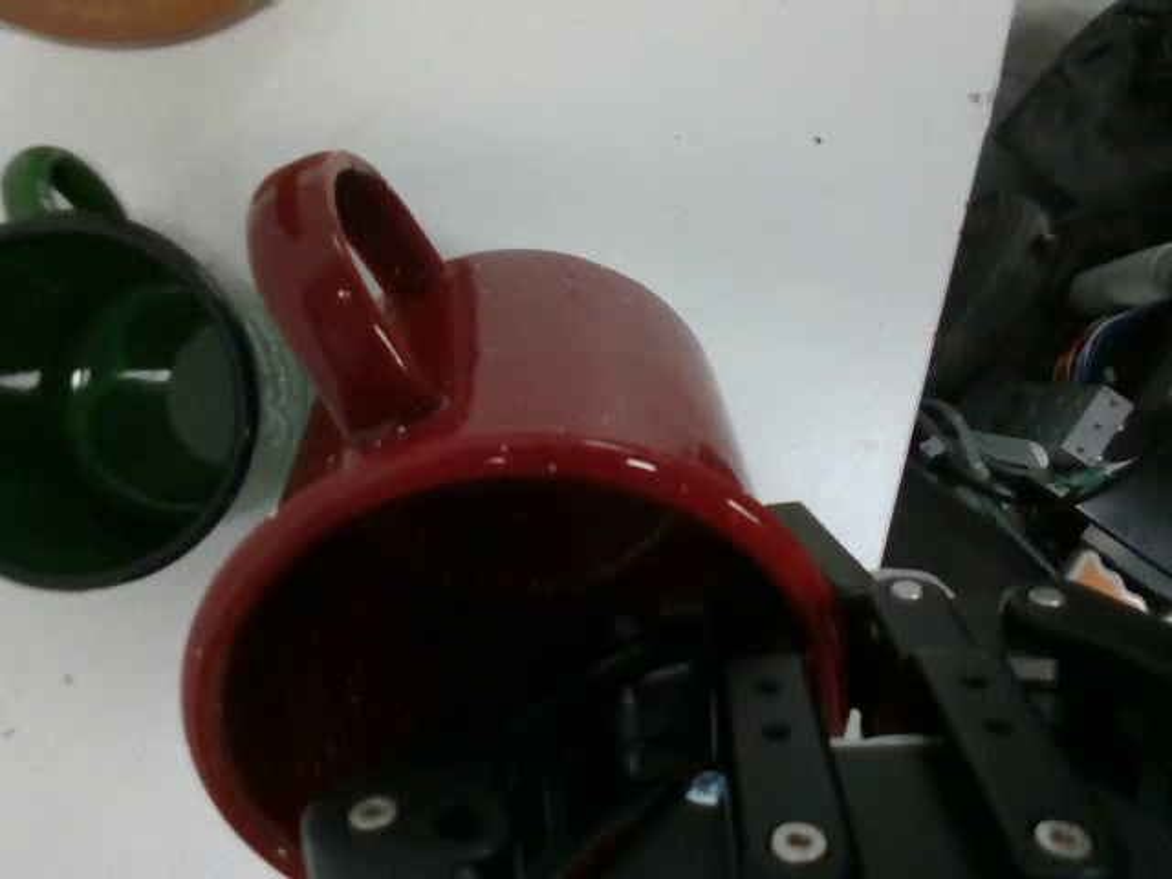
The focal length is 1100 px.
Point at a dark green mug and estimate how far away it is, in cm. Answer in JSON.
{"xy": [119, 423], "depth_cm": 33.5}
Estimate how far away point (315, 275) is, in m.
0.134
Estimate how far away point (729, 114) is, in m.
0.339
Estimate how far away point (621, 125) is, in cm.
33.9
